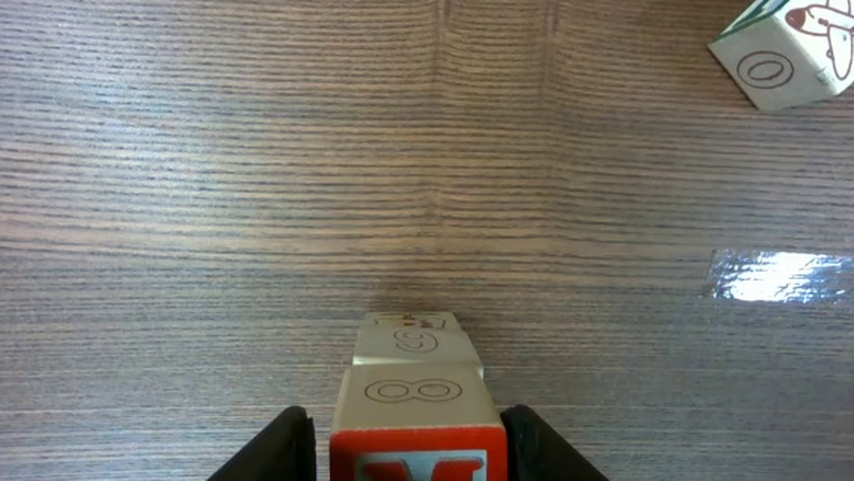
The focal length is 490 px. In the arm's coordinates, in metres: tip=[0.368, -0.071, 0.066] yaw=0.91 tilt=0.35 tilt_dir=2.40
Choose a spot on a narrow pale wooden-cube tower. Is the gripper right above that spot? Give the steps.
Narrow pale wooden-cube tower: at (419, 444)
Spot straight below the gripper: (407, 432)
Error right in the picture ≈ 0.001 m
Error up in the picture ≈ 0.005 m (measured in the arm's xy plane; from this camera angle, the point appears below the landing spot)
Picture right, in the arm's axes = (cos(yaw), sin(yaw)) = (cos(0.91), sin(0.91)) = (0.614, 0.790)
Picture up, in the arm's axes = (-sin(yaw), cos(yaw)) = (-0.790, 0.614)
Move = error right × picture right + error up × picture up = 0.001 × (0.614, 0.790) + 0.005 × (-0.790, 0.614) = (-0.003, 0.004) m
Goal = tip + move = (0.368, -0.071) + (-0.003, 0.004) = (0.365, -0.067) m
Distance to move = √((-0.003)² + 0.004²) = 0.005 m
Lined up (within 0.02 m)? 0.005 < 0.02, so yes
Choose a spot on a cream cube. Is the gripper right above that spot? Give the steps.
Cream cube: at (808, 38)
Spot straight below the gripper: (407, 432)
Error right in the picture ≈ 0.110 m
Error up in the picture ≈ 0.090 m
Picture right, in the arm's axes = (cos(yaw), sin(yaw)) = (cos(0.91), sin(0.91)) = (0.614, 0.790)
Picture up, in the arm's axes = (-sin(yaw), cos(yaw)) = (-0.790, 0.614)
Move = error right × picture right + error up × picture up = 0.110 × (0.614, 0.790) + 0.090 × (-0.790, 0.614) = (-0.004, 0.142) m
Goal = tip + move = (0.368, -0.071) + (-0.004, 0.142) = (0.364, 0.071) m
Distance to move = √((-0.004)² + 0.142²) = 0.142 m
Lined up (within 0.02 m)? 0.142 ≥ 0.02, so no
